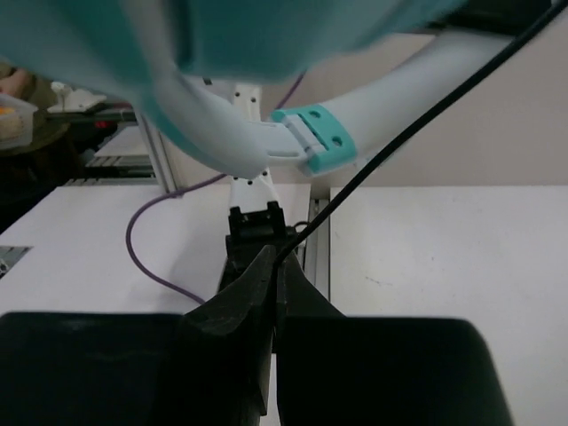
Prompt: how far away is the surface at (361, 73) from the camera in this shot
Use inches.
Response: 23.5 in.

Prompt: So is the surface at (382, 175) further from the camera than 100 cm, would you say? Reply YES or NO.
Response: NO.

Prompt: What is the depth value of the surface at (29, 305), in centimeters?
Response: 52.6 cm.

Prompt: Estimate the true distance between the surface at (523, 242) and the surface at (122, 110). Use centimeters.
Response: 115.7 cm.

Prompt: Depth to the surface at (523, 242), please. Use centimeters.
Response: 56.6 cm.

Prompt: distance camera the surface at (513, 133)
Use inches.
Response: 25.2 in.

